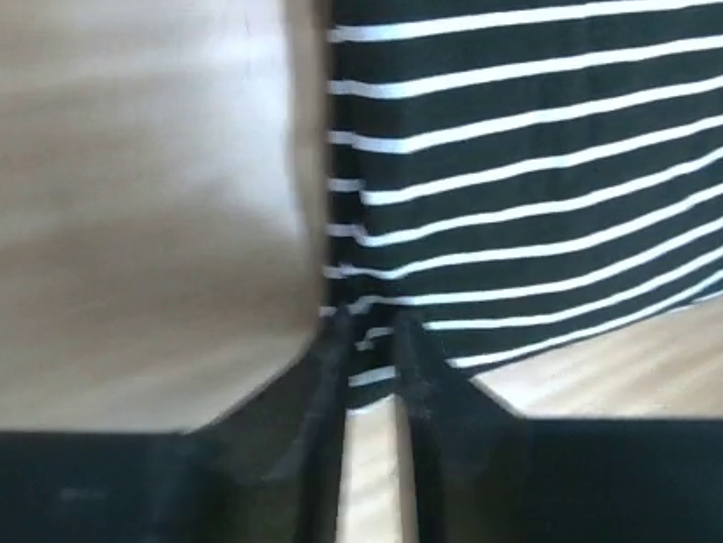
Find the depth of the spot at <631, 179>.
7.1 inches

What distance is the spot at <561, 170> from the camera at?
6.6 inches

Would you say the spot at <459, 230> lies more than 2.9 inches from where the camera is? Yes or no?
yes

Can you tell how far the spot at <624, 88> is from the camera?
6.6 inches

